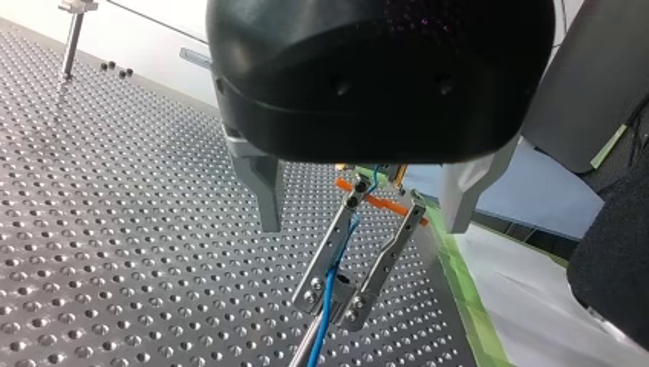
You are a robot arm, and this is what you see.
Input: How much distance separates the camera from pixel [386, 328]?
Output: Approximately 407 mm.
Input: How far off is pixel [244, 318] from whoever took this picture?
Output: Around 339 mm.
Input: Estimate the distance between the camera and pixel [0, 190].
Output: It's roughly 354 mm from the lens.
Input: What's the range from the camera to pixel [112, 25]?
Output: 1031 mm.
